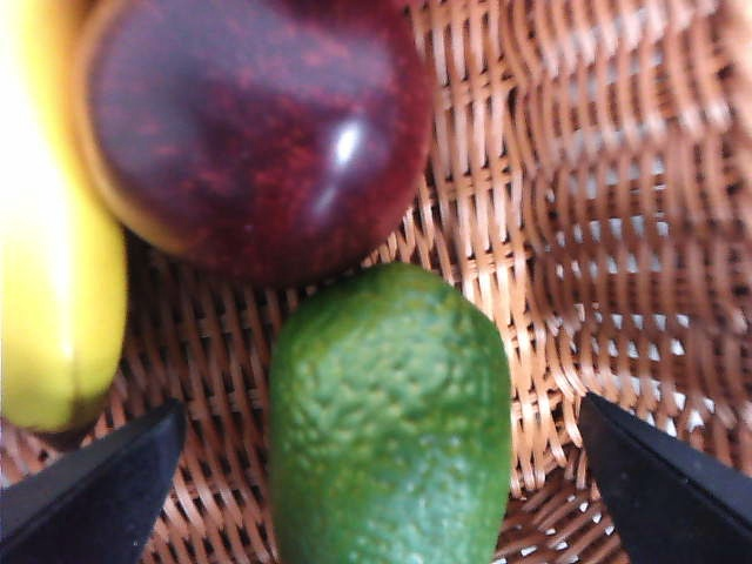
[request] Before grasping the banana at x=53, y=235, what lateral and vertical alignment move is needed? A rough figure will do.
[reply] 7 cm left, 4 cm up
[request] Which of the avocado at x=394, y=423 or the dark maroon round fruit at x=253, y=129 is nearest the gripper's fingertips?
[reply] the avocado
[request] what is distance of the banana at x=53, y=235 to the camera
A rough figure will do.
[reply] 11 cm
